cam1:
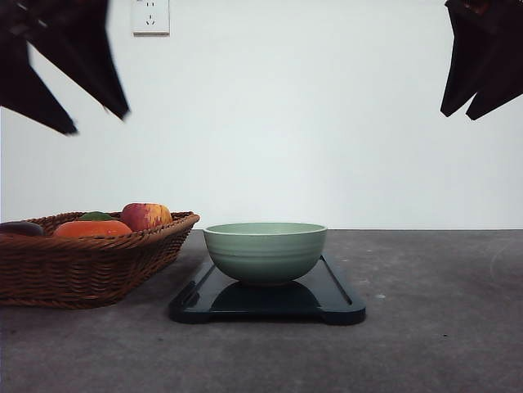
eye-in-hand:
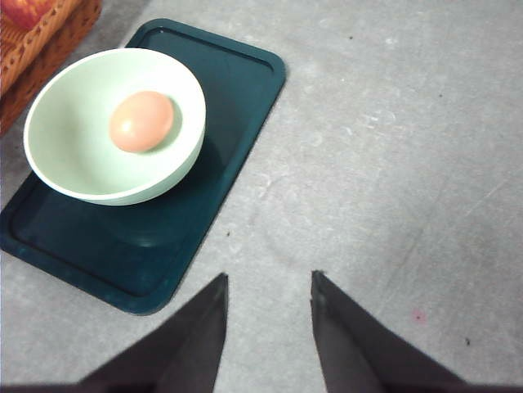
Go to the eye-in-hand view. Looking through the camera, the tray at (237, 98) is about 0.353m away.
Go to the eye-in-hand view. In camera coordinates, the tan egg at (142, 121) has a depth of 0.302m.
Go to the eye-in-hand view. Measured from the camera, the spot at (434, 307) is 0.280m away.
